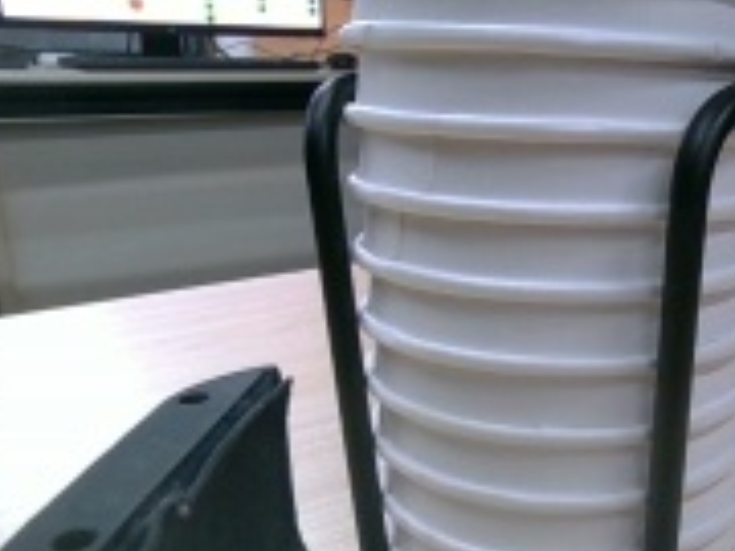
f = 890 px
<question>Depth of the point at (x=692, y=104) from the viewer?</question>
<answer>about 14.9 cm</answer>
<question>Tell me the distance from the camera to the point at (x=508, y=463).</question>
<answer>about 16.4 cm</answer>
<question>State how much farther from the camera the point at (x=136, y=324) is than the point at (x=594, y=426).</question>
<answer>about 33.2 cm</answer>
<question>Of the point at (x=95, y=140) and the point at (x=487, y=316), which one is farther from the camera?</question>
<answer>the point at (x=95, y=140)</answer>
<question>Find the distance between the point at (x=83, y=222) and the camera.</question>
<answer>about 146.1 cm</answer>
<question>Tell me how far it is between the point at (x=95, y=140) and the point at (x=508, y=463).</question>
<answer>about 136.4 cm</answer>
